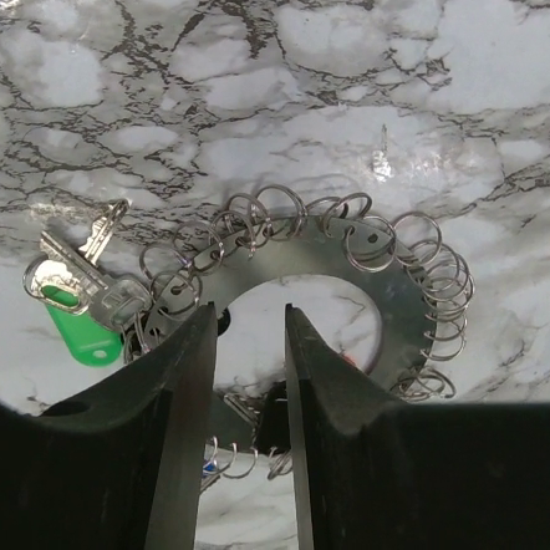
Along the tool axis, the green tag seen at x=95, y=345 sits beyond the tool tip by 0.025 m.
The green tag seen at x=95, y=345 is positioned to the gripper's left.
